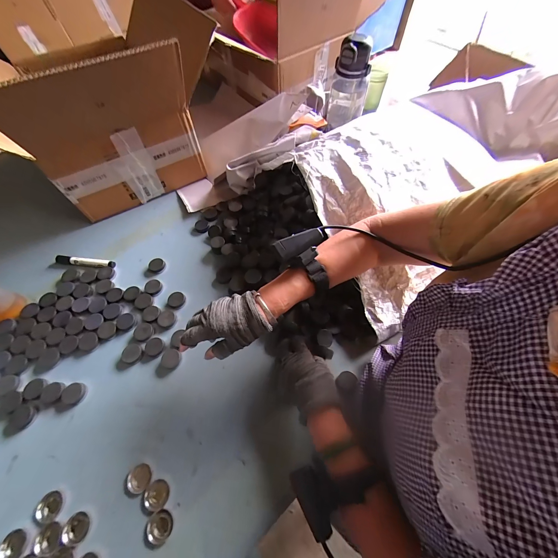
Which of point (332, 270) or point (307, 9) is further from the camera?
point (307, 9)

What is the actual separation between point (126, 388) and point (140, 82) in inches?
21.09

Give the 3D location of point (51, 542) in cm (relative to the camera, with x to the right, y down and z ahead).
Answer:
(-30.3, 35.1, 33.7)

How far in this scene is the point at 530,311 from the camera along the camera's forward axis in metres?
0.20

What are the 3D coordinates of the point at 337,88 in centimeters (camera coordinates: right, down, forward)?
(14.8, -48.1, 63.9)

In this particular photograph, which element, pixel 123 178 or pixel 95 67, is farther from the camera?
pixel 123 178

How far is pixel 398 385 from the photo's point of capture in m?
0.28

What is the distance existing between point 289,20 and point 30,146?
2.380 ft

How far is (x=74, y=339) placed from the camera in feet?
1.54

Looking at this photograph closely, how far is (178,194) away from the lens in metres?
0.68

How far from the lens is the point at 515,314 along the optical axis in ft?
0.67

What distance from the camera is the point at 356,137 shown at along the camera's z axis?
1.750 feet

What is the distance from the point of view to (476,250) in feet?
0.85

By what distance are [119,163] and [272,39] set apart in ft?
2.48

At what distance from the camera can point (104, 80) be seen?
410 mm

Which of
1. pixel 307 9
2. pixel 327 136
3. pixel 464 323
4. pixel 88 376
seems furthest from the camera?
pixel 307 9

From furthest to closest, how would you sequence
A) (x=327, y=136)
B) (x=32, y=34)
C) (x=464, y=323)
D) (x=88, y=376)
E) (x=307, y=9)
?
(x=32, y=34), (x=307, y=9), (x=327, y=136), (x=88, y=376), (x=464, y=323)

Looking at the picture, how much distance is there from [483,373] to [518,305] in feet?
0.20

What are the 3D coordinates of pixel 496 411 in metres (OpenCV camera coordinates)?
(0.160, 0.097, 0.187)

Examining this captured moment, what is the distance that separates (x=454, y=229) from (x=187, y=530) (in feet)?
1.67

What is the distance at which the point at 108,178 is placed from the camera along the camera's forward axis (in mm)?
577

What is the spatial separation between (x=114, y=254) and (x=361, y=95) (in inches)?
29.86
